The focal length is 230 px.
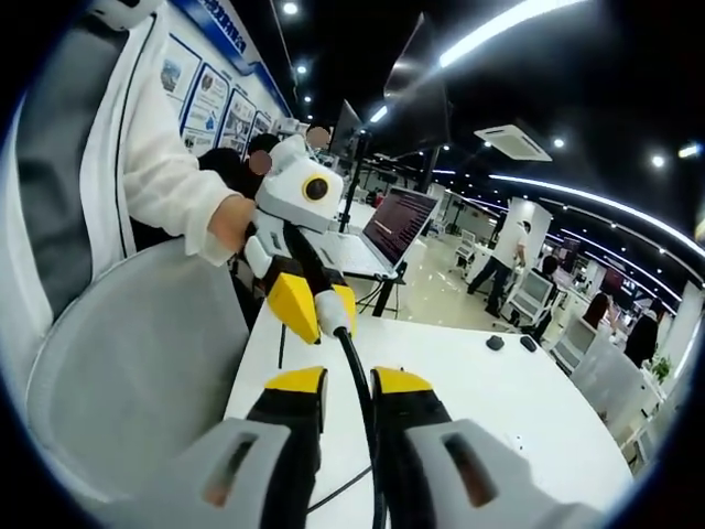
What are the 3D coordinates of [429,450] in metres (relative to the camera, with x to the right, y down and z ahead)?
(0.022, 0.051, 0.047)

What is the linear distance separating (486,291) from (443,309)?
5.212 feet

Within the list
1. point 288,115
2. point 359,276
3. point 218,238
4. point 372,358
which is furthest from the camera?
point 288,115

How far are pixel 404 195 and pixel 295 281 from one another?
67.8 centimetres

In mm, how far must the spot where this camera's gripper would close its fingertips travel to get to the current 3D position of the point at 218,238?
222

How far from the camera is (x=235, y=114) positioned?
2149 mm

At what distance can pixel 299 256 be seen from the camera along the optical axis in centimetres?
20.8

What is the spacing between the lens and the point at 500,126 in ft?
6.90

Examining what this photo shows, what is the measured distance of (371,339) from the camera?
1.922 feet

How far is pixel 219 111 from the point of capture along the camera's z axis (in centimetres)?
180.1

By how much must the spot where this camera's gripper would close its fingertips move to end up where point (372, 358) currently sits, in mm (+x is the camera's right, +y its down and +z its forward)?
(46, 158, 392)

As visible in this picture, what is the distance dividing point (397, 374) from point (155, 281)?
32.0 cm

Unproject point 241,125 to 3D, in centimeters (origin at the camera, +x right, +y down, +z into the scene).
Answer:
(-148.6, -190.3, 246.6)

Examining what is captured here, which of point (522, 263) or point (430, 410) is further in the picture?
point (522, 263)

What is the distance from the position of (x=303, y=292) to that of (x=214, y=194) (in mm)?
188

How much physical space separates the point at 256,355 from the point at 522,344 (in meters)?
1.02

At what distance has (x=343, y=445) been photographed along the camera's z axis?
28.7 cm

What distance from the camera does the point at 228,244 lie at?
0.796ft

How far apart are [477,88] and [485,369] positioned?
2.96 meters

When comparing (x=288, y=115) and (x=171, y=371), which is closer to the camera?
(x=171, y=371)

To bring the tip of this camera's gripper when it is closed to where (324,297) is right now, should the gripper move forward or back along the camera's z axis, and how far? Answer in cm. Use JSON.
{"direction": "forward", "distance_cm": 2.6}

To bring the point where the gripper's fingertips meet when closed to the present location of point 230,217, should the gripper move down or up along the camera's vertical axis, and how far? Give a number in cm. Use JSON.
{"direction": "up", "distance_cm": 11.5}

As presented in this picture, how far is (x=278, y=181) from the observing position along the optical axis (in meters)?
0.20

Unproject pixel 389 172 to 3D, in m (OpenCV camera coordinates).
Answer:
(0.774, -1.920, 4.470)

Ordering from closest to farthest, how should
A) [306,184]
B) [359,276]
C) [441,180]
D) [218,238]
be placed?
[306,184] < [218,238] < [359,276] < [441,180]

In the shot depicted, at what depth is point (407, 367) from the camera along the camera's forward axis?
0.52m

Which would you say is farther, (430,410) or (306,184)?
(306,184)
